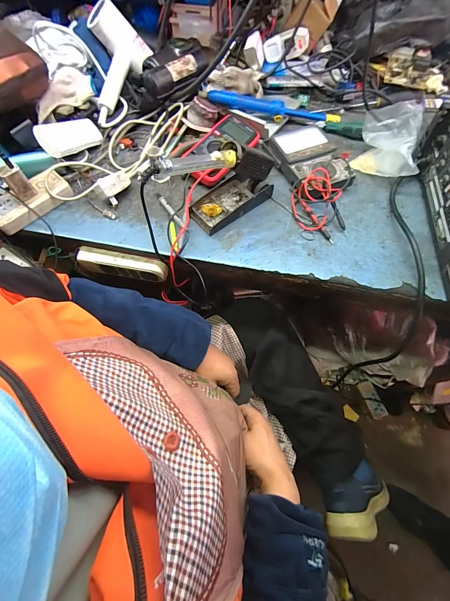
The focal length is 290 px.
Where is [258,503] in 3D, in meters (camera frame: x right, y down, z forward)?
(0.045, 0.269, 0.383)

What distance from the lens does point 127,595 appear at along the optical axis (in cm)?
13.6

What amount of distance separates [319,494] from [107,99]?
99.7 cm

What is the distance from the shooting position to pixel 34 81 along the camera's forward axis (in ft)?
1.810

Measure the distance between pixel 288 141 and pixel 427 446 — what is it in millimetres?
1213

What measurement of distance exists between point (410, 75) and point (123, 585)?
101.2 centimetres

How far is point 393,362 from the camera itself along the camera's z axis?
0.998 meters

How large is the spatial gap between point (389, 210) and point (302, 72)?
40.8 cm

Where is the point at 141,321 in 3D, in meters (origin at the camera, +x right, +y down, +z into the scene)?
(-0.132, 0.033, 0.452)

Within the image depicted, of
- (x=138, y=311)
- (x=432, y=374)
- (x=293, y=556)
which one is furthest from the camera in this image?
(x=432, y=374)

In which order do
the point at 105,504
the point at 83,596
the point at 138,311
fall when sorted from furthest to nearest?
1. the point at 138,311
2. the point at 105,504
3. the point at 83,596

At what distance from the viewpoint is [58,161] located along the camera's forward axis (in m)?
0.583

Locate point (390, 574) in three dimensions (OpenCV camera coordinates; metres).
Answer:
(0.564, 0.935, 0.982)

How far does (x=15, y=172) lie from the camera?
51.1cm

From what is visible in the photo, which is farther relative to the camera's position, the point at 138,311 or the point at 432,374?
the point at 432,374

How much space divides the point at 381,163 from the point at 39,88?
2.329ft

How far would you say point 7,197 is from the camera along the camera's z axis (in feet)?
1.804

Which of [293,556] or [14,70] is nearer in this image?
[293,556]

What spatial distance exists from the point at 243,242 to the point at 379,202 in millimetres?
293

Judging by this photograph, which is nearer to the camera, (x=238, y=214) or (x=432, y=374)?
(x=238, y=214)

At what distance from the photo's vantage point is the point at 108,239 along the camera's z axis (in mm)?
550

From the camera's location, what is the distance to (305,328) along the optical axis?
1142mm

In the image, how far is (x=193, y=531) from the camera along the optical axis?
0.702ft
